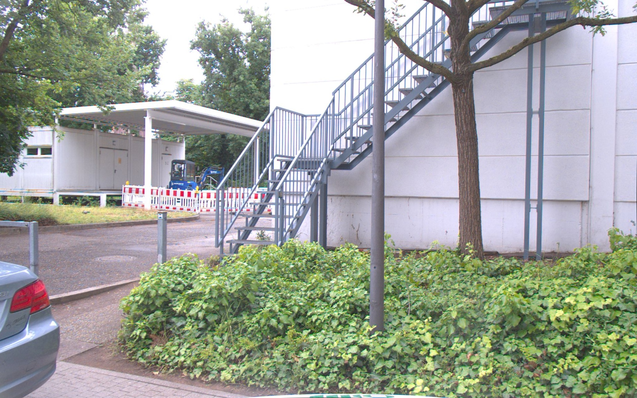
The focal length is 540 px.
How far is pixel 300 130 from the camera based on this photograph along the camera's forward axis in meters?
11.4

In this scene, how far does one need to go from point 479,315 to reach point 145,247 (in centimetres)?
939

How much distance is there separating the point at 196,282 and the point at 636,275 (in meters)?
3.75

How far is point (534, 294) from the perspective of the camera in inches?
157

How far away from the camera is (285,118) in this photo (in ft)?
37.7

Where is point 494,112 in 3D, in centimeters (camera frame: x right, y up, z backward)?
(315, 147, -987)

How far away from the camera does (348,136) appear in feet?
36.0

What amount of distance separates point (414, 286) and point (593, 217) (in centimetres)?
556

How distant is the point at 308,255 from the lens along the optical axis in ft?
23.3

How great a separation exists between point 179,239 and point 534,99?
29.4 ft

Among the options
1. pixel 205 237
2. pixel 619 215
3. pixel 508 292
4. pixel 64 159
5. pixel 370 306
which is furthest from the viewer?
pixel 64 159

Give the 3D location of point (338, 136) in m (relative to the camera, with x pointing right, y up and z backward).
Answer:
(0.30, 1.16, -11.05)

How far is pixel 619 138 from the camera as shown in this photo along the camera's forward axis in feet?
30.5

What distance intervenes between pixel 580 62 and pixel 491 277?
6228mm

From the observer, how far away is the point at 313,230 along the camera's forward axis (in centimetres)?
1050

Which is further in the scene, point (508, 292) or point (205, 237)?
point (205, 237)

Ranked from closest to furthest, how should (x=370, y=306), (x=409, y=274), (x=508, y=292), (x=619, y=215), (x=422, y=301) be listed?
(x=508, y=292) → (x=422, y=301) → (x=370, y=306) → (x=409, y=274) → (x=619, y=215)

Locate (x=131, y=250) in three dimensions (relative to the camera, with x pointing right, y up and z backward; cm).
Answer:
(-408, -110, -1140)

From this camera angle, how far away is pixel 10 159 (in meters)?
15.1

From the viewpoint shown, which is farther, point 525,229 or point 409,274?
point 525,229

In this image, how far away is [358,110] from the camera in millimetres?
10857

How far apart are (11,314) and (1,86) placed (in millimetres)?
13867

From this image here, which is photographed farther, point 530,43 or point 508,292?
point 530,43
